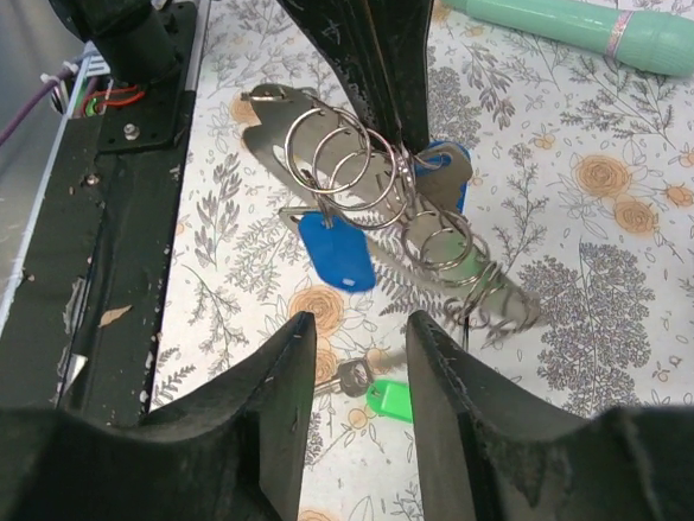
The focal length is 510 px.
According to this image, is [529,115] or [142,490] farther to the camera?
[529,115]

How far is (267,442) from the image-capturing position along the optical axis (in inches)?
3.05

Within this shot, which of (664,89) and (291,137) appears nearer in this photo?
(291,137)

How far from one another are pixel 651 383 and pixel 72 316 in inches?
15.71

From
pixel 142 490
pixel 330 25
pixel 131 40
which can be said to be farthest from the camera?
pixel 131 40

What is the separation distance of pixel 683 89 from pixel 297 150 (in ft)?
1.347

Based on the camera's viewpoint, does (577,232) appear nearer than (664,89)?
Yes

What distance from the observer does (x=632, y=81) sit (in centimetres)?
42.1

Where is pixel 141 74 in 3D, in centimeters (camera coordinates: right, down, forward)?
(-18.9, -17.2, 47.6)

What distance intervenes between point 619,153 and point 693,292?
0.121 meters

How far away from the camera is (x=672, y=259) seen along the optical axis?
1.123 feet

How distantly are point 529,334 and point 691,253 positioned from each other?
0.128m

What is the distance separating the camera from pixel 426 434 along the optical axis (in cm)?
10.4

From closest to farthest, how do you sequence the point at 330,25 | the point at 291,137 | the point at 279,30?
the point at 330,25, the point at 291,137, the point at 279,30

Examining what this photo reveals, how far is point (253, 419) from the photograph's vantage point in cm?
7.3

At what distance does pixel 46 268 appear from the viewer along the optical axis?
40.9 cm

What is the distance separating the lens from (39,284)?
1.322ft

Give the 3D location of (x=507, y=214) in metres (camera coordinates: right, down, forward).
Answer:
(0.119, -0.034, 0.378)

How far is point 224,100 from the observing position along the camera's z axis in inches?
18.77

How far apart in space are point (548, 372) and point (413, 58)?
0.258 meters

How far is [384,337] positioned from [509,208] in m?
0.137

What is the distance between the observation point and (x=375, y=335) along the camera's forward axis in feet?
1.142

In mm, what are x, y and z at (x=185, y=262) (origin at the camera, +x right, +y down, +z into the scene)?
(-123, 2, 397)
